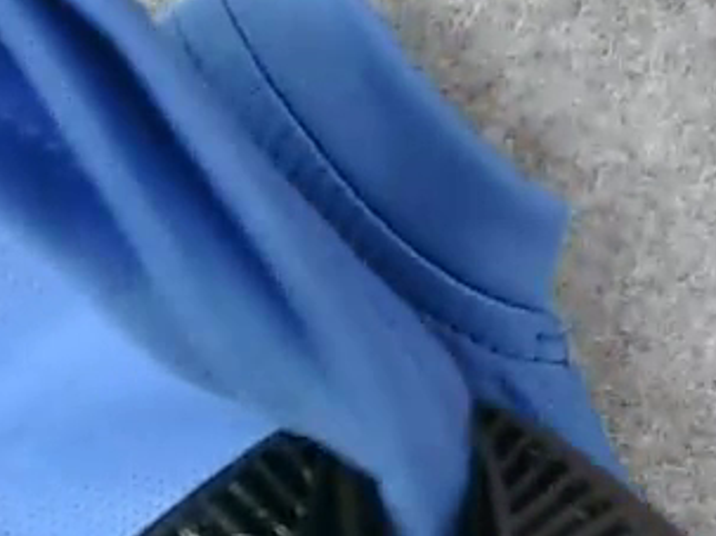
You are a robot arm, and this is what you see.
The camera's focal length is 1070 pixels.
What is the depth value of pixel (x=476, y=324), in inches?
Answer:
about 6 in
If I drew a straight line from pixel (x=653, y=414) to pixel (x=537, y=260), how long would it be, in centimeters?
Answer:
about 4 cm
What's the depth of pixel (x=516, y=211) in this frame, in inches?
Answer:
about 6 in
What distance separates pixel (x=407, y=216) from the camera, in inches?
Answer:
about 6 in
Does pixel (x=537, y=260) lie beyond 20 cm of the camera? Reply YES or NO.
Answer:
NO
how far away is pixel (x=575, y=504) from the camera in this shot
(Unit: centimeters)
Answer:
about 10 cm
